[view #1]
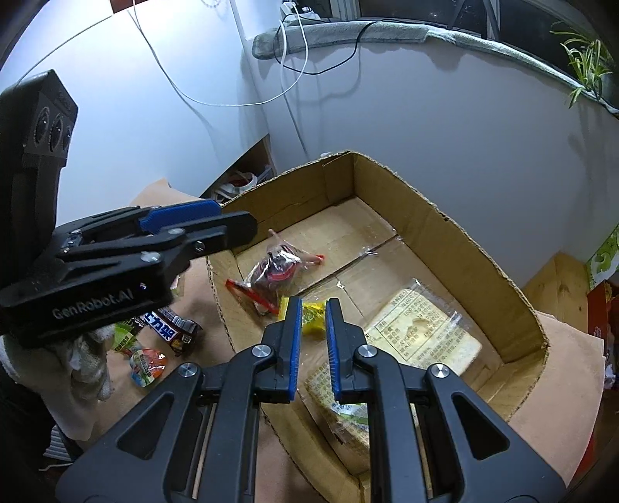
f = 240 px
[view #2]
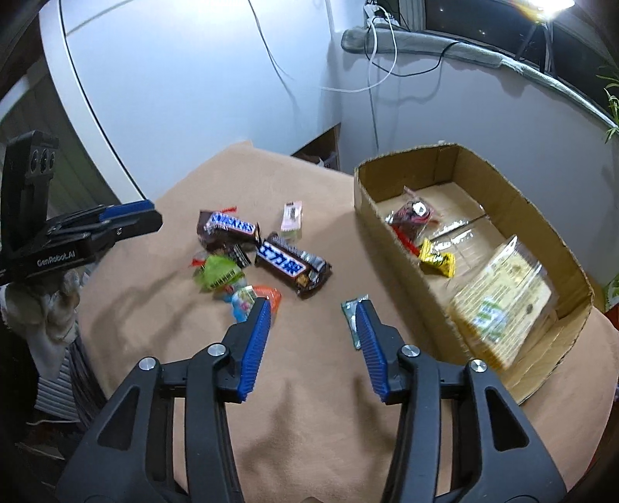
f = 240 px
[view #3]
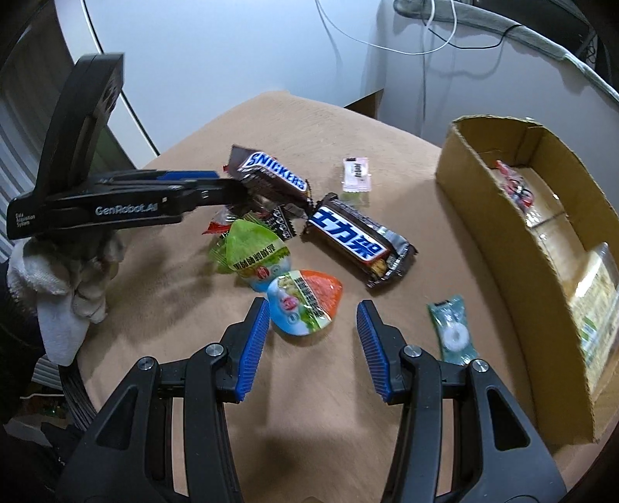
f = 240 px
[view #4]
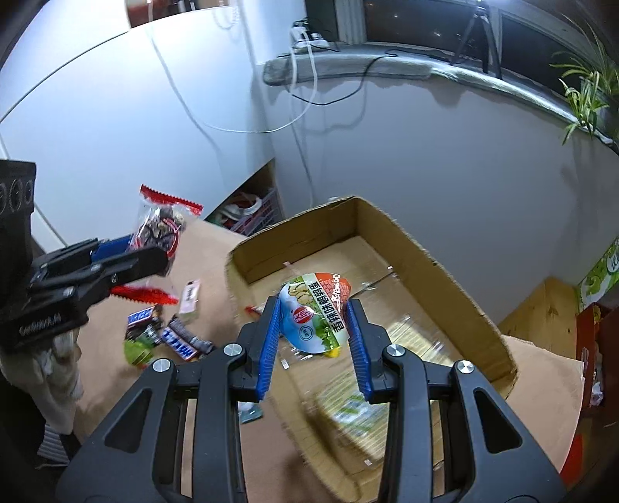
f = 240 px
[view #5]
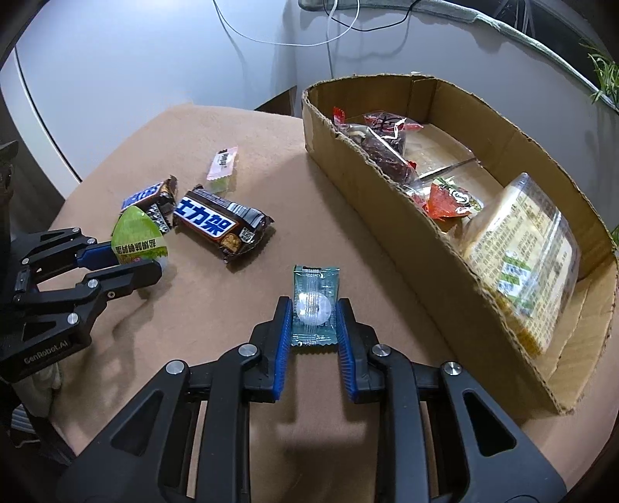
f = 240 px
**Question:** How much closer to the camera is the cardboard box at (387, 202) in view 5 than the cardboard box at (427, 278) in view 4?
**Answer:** 0.105 m

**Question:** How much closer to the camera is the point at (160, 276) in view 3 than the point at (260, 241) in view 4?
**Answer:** 0.075 m

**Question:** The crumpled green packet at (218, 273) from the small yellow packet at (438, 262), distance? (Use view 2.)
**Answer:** 0.215 m

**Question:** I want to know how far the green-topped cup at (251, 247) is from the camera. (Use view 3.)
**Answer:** 0.146 m

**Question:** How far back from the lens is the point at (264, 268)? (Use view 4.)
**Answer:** 0.275 m

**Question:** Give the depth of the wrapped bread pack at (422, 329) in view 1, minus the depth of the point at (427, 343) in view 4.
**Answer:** -0.034 m

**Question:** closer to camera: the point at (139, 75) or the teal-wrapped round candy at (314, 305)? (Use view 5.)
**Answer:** the teal-wrapped round candy at (314, 305)

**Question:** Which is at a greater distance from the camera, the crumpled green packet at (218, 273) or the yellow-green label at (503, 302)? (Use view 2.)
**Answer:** the crumpled green packet

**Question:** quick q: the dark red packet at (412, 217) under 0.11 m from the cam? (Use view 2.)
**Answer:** no

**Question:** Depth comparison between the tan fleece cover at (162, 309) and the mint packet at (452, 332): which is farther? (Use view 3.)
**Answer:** the tan fleece cover

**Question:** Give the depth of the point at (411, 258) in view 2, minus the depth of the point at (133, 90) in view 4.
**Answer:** -0.132 m

